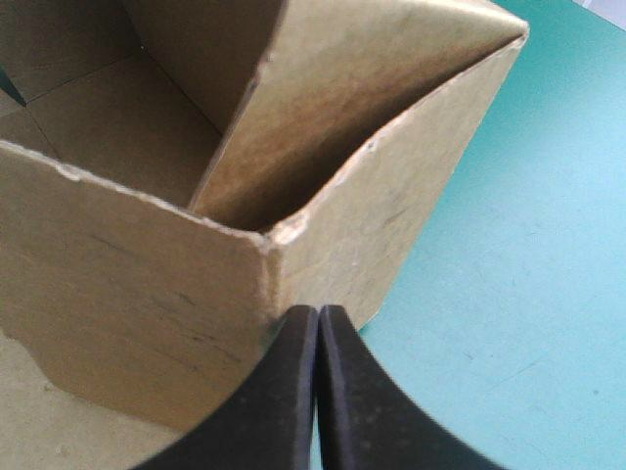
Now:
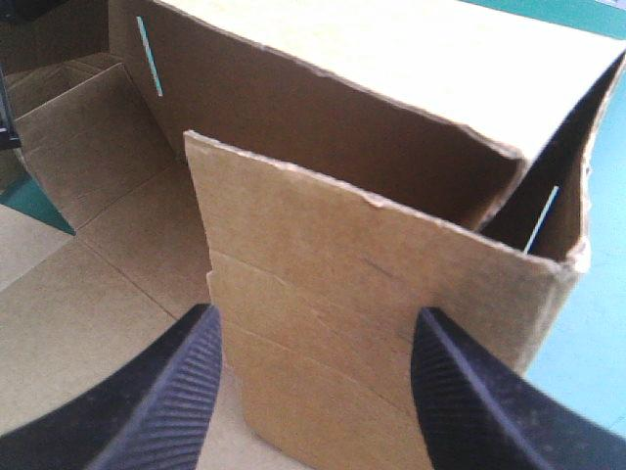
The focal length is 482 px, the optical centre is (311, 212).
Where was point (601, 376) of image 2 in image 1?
[523, 330]
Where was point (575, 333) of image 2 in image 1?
[506, 291]
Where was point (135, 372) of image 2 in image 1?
on the gripper
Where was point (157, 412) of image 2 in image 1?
on the gripper
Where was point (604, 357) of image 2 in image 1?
[528, 314]
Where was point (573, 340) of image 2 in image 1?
[504, 297]
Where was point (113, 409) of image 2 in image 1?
on the gripper
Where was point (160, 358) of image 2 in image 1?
on the gripper
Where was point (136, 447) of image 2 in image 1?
on the gripper
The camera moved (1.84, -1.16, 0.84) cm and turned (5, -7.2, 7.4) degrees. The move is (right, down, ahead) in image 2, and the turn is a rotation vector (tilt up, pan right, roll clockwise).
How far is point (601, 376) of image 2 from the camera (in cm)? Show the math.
In image 1: (523, 330)
Lens distortion: small
Corrected for the turn = (523, 330) rotated by (-5, 7.2, -7.4) degrees = (624, 350)
Shift in y = 350 − 376 = -26 px
Pixels from centre = 350 − 212 = 138 px
Depth = (focal length × move down − pixels from centre × move ahead) / shift = (482 × (-1.16) − 138 × 0.84) / (-26) = (-559.12 − 115.92) / (-26) = -675.04 / (-26) = 26.0 cm
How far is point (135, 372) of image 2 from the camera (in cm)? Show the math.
In image 1: it moves with the camera, so can't triangulate
Depth ≈ 8.6 cm
